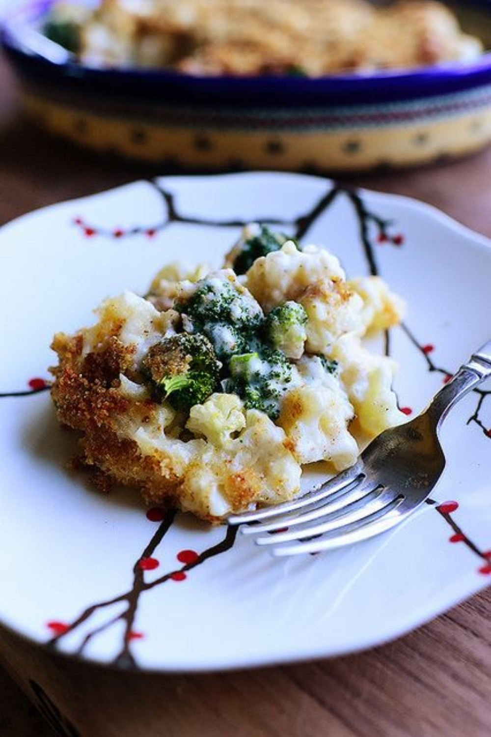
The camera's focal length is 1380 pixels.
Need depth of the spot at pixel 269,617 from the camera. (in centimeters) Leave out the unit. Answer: 40
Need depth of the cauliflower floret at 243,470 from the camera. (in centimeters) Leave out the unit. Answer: 45
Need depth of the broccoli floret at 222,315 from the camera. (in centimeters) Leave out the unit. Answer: 47
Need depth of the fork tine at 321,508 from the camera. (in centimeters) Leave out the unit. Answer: 44
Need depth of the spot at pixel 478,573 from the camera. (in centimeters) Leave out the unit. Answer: 41
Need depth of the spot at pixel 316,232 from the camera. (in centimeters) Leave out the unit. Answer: 60
